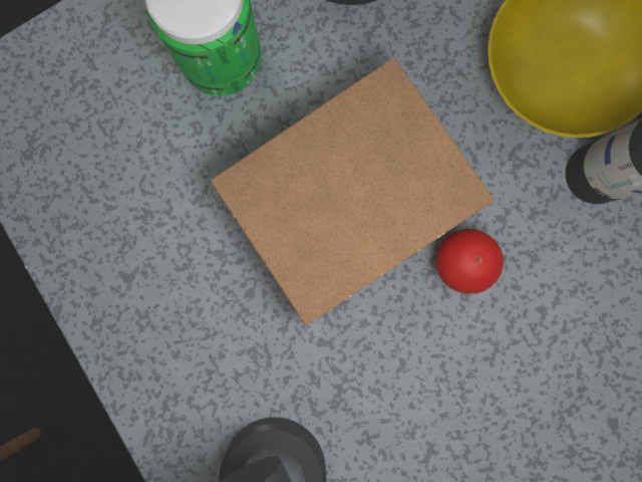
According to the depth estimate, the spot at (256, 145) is 0.58 m from the camera.
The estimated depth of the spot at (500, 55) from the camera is 0.57 m.
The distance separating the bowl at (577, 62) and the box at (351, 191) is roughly 0.28 m.
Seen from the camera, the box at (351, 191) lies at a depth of 0.51 m.
